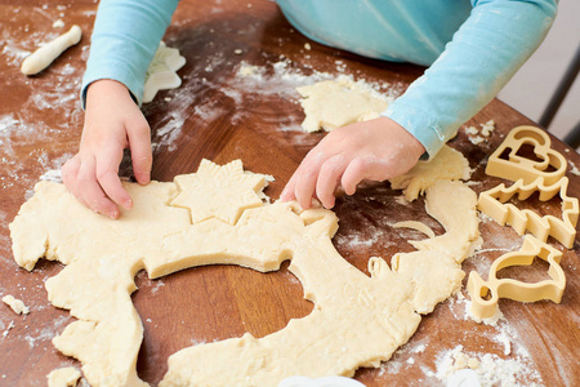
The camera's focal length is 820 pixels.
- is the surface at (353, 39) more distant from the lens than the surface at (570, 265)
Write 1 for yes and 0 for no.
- 1
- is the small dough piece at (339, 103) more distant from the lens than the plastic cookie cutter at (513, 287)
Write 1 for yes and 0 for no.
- 1
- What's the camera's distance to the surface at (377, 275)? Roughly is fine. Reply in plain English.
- Seen from the camera, the surface at (377, 275) lies at a depth of 668 millimeters.
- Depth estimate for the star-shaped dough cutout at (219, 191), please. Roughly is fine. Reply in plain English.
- Measured from the camera, the star-shaped dough cutout at (219, 191) is 724 millimeters away.
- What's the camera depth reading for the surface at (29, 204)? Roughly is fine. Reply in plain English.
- From the lens, the surface at (29, 204) is about 704 millimeters away.
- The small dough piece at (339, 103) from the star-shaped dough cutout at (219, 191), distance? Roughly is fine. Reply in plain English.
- The estimated distance from the star-shaped dough cutout at (219, 191) to the small dough piece at (339, 103) is 174 millimeters.
